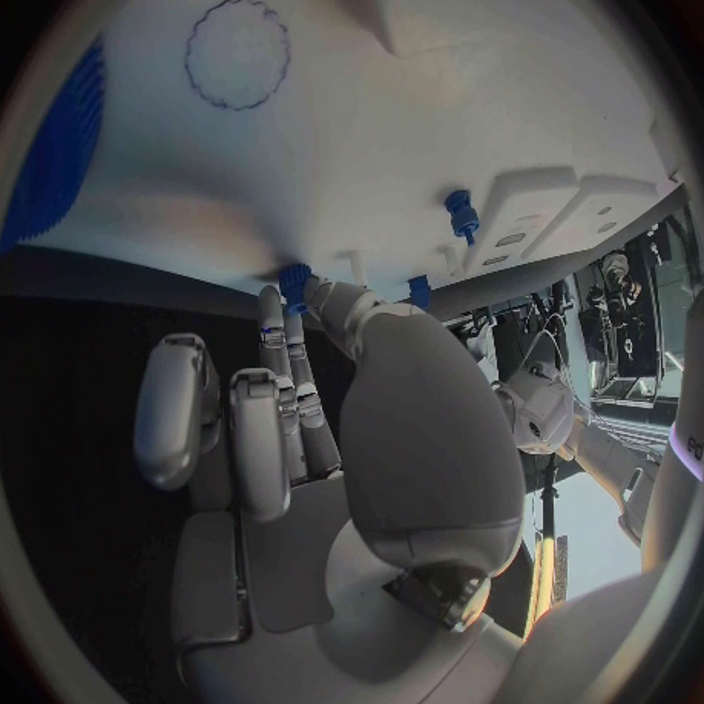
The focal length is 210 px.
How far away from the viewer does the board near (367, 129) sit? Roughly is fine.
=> 5cm
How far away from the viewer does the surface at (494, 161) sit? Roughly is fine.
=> 7cm
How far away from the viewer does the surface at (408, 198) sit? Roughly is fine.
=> 9cm
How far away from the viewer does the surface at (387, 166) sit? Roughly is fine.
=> 7cm
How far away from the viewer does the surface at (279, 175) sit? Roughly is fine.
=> 6cm
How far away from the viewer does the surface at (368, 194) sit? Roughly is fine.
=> 8cm
